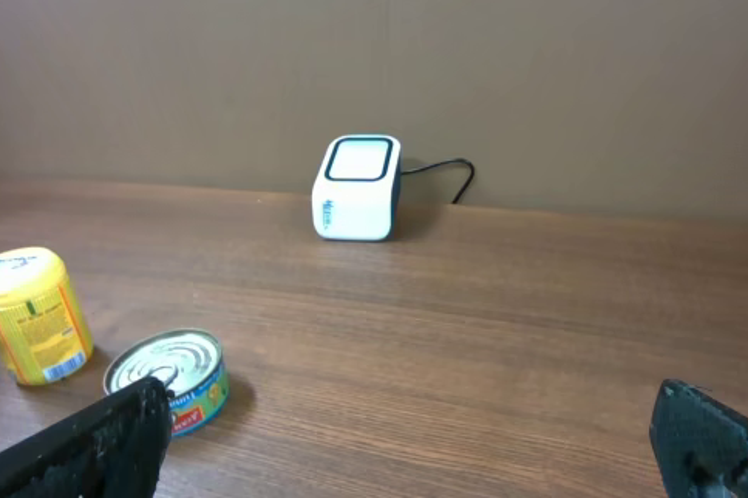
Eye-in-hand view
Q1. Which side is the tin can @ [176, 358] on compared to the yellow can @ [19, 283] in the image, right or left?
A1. Right

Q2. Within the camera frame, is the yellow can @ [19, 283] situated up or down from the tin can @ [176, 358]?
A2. Up

